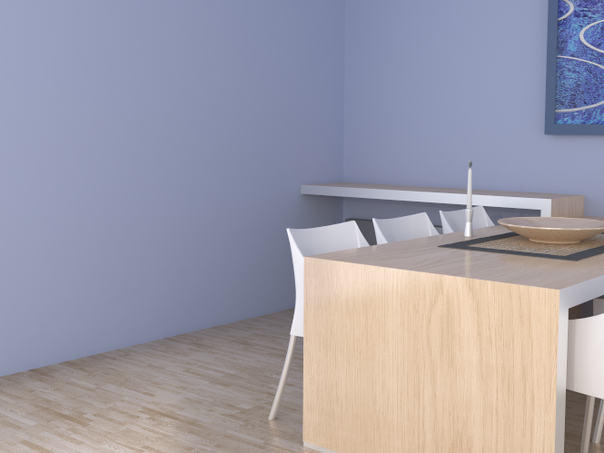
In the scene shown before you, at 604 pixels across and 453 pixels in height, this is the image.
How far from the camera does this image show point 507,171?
495cm

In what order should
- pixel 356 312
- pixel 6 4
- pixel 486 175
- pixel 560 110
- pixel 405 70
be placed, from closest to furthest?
pixel 356 312 < pixel 6 4 < pixel 560 110 < pixel 486 175 < pixel 405 70

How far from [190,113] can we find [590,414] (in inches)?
112

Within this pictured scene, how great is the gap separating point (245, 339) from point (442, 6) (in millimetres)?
2470

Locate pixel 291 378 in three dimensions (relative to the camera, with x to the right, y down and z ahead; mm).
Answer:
(-50, 730, 3920)

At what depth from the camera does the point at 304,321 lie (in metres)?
3.00

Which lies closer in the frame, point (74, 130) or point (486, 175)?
point (74, 130)

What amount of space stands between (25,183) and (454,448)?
2.49 metres

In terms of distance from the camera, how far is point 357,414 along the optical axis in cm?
287

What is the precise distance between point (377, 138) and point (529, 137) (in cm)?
116

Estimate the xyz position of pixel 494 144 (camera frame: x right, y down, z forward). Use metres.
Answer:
(1.21, -0.51, 4.99)

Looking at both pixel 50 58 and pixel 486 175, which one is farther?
pixel 486 175

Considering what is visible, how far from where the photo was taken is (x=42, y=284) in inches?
162

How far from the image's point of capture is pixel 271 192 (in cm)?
528

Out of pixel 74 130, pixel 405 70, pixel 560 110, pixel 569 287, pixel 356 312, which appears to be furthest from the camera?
pixel 405 70

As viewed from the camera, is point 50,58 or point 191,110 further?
point 191,110

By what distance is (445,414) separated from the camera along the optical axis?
2.62 metres

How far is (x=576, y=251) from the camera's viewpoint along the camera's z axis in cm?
309

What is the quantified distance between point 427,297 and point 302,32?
10.4 feet

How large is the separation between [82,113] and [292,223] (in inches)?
68.0

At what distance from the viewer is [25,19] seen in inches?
155

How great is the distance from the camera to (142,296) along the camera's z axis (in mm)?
4579

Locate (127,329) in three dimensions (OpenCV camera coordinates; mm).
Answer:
(-950, 561, 4523)
